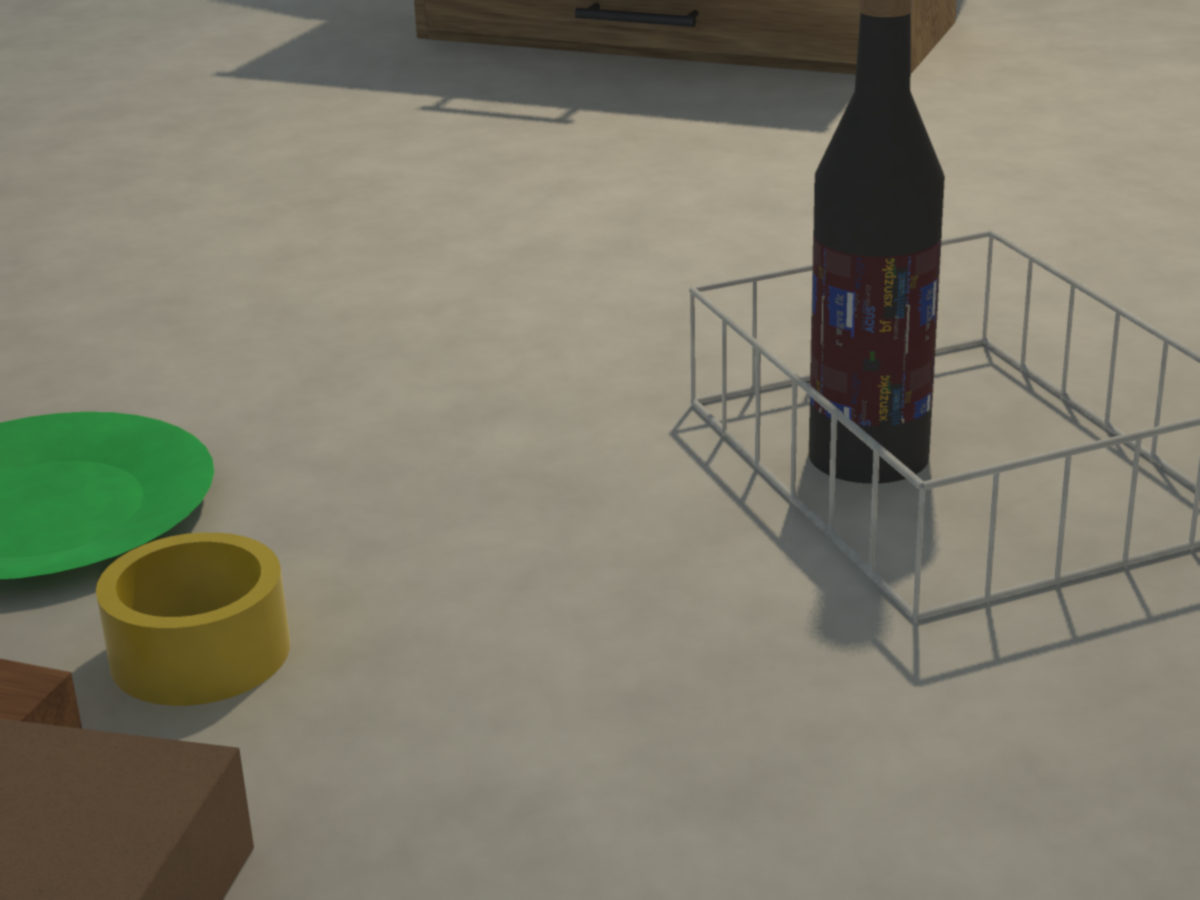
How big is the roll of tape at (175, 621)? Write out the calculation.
Actual size ≈ 9.3 cm
Endpoints: (104, 635), (284, 602)
Size in the image = sqrt((284 - 104)^2 + (635 - 602)^2) = 183 px
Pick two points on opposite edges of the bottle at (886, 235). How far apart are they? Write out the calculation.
Actual size ≈ 7.4 cm
Endpoints: (813, 232), (941, 238)
Size in the image = sqrt((941 - 813)^2 + (238 - 232)^2) = 128 px
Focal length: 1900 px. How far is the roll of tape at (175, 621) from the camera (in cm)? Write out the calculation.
Distance = focal length * actual size / size in the image = 1900 * 9.3 / 183 = 96.6 cm
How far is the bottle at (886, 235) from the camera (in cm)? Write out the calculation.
Distance = focal length * actual size / size in the image = 1900 * 7.4 / 128 = 109.8 cm
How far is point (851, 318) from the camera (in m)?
1.126
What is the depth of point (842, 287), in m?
1.121
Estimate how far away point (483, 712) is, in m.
0.973
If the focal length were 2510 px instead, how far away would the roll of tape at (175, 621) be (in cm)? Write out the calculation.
Distance = focal length * actual size / size in the image = 2510 * 9.3 / 183 = 127.6 cm
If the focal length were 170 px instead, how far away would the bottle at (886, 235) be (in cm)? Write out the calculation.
Distance = focal length * actual size / size in the image = 170 * 7.4 / 128 = 9.8 cm
